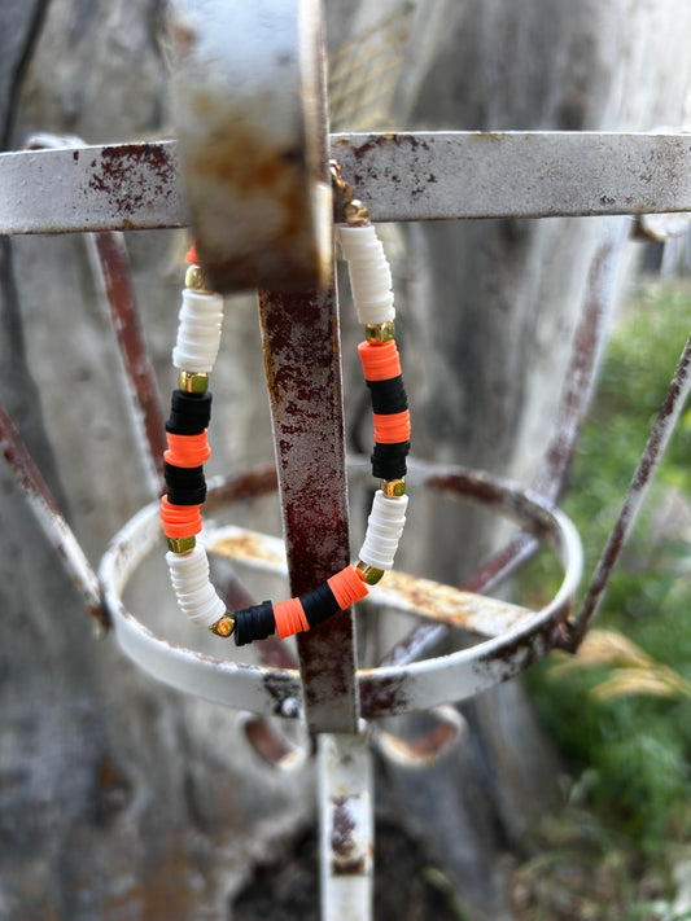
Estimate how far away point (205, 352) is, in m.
0.12
